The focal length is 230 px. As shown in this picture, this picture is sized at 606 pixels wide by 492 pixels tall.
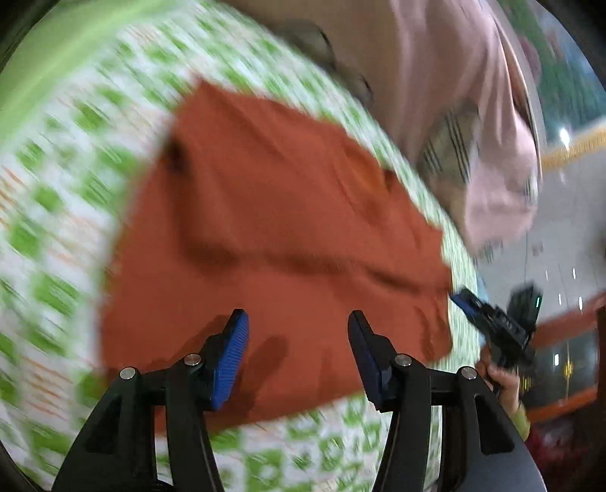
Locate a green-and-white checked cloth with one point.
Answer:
[57, 235]

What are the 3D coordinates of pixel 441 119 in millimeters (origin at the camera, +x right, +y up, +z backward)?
(267, 251, -320)

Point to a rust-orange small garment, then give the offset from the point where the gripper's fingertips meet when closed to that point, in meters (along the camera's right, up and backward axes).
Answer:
[273, 235], offset (-0.018, 0.049, -0.039)

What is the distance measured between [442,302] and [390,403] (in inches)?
15.92

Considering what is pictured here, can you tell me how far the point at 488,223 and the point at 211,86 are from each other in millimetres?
803

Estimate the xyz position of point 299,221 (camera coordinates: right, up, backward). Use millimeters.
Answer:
(1, 25, -179)

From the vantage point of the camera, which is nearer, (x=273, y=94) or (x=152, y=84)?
(x=152, y=84)

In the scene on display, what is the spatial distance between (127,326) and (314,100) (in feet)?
1.03

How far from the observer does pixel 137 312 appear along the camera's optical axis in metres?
0.11

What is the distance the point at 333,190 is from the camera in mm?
219

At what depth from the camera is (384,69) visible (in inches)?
10.20

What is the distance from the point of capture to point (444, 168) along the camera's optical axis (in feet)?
1.39

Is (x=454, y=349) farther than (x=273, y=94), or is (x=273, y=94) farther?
(x=454, y=349)

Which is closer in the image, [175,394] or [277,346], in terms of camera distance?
[175,394]

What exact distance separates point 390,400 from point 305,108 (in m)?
0.30

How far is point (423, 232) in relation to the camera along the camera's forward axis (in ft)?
1.26

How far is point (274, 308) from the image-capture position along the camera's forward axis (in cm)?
17.4

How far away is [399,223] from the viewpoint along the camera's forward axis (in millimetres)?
326

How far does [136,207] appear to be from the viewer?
124 mm
